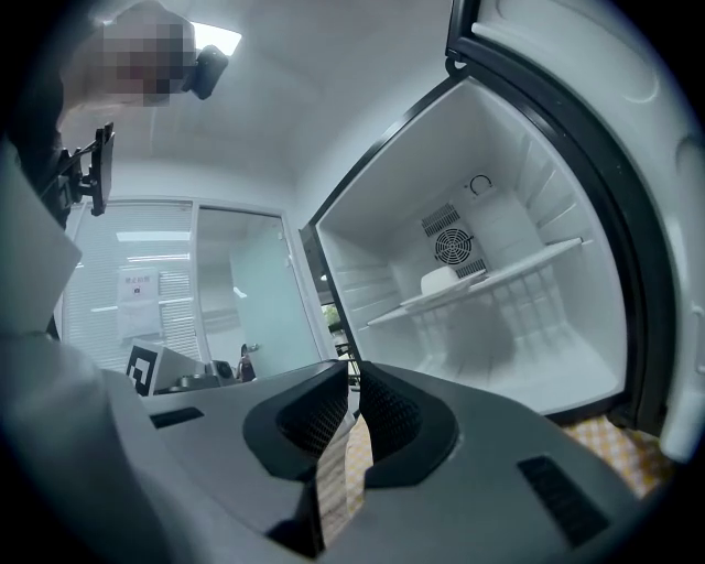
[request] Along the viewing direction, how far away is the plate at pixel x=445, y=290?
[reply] about 21 centimeters
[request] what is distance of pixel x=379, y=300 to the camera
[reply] about 38 centimeters
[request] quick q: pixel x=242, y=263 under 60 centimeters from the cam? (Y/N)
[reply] N
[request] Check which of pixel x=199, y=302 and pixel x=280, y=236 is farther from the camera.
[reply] pixel x=280, y=236
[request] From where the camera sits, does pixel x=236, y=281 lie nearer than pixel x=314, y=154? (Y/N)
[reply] Y
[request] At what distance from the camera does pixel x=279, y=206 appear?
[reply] about 174 centimeters
